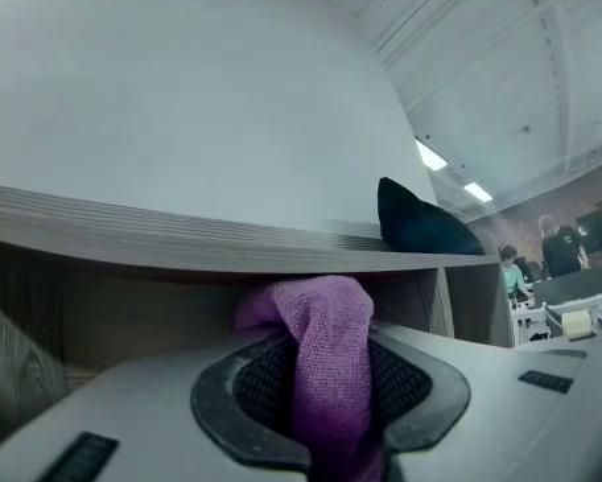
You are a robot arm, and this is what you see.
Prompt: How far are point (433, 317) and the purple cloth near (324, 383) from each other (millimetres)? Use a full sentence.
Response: The Euclidean distance from point (433, 317) to the purple cloth near (324, 383) measures 114 millimetres.

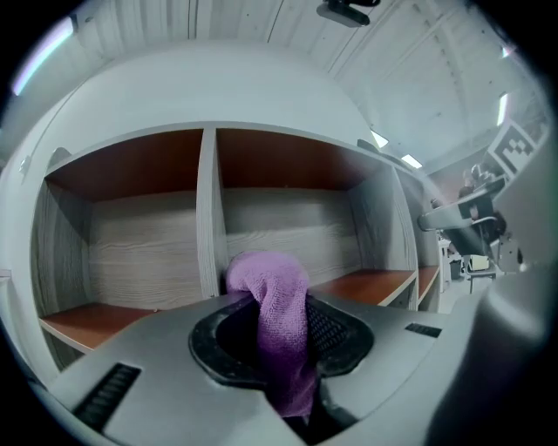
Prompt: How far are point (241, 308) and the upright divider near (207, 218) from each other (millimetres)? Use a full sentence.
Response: The Euclidean distance from point (241, 308) to the upright divider near (207, 218) measures 63 millimetres.

